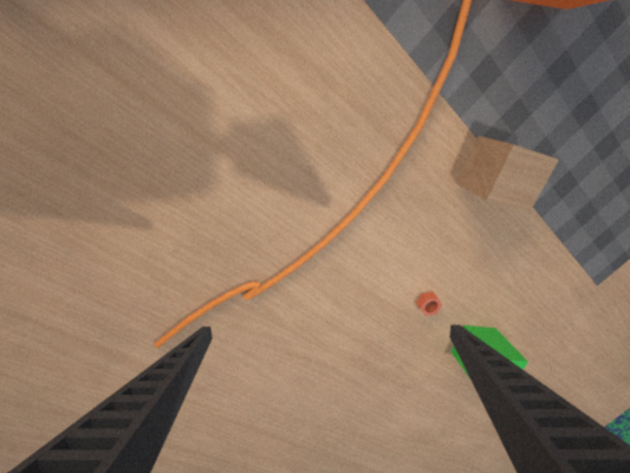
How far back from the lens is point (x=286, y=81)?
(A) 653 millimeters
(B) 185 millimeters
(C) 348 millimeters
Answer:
B
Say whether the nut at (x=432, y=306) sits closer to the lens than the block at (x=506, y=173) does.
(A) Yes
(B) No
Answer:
B
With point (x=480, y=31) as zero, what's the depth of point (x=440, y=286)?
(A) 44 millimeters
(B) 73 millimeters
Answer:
B
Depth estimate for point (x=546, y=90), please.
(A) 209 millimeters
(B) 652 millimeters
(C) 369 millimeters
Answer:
A
